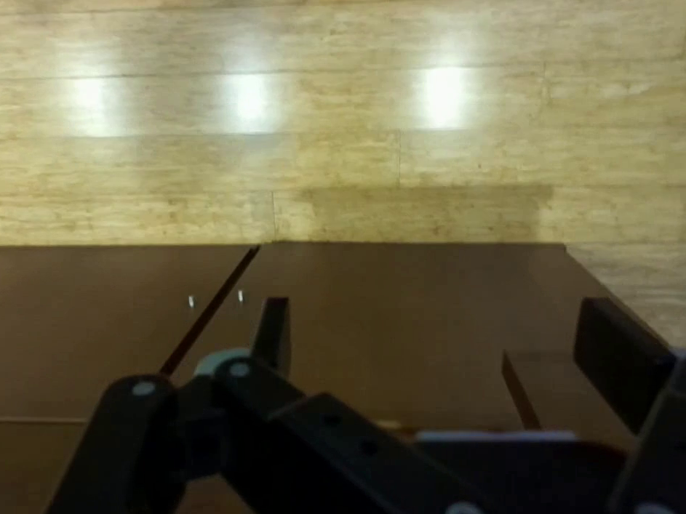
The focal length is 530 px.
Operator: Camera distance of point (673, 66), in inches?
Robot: about 20.8in
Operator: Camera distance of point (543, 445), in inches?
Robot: about 3.8in
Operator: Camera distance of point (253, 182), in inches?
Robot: about 23.5in
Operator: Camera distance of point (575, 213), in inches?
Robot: about 22.8in
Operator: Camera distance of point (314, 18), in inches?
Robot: about 21.2in
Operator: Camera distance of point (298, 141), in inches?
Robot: about 22.8in
